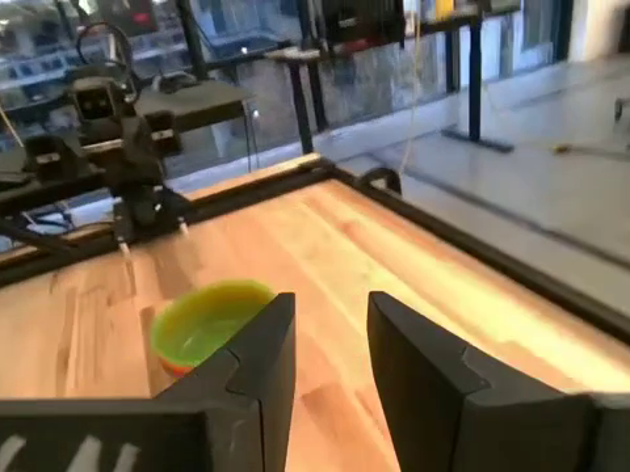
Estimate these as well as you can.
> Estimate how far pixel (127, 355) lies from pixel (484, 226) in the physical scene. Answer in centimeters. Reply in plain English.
A string stretched from pixel (484, 226) to pixel (127, 355) would measure 215.4 centimeters.
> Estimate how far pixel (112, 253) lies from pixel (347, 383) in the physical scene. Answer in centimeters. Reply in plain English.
A string stretched from pixel (347, 383) to pixel (112, 253) would measure 51.1 centimeters.
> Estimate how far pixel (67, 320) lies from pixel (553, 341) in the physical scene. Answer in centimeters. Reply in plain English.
A string stretched from pixel (553, 341) to pixel (67, 320) would measure 58.2 centimeters.
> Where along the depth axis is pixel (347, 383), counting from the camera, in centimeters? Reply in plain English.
Pixel (347, 383) has a depth from the camera of 39.7 centimeters.
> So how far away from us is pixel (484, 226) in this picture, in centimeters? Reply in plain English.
The distance between the lens and pixel (484, 226) is 230.6 centimeters.
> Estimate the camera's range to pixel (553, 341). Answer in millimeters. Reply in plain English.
Looking through the camera, pixel (553, 341) is about 406 millimeters away.
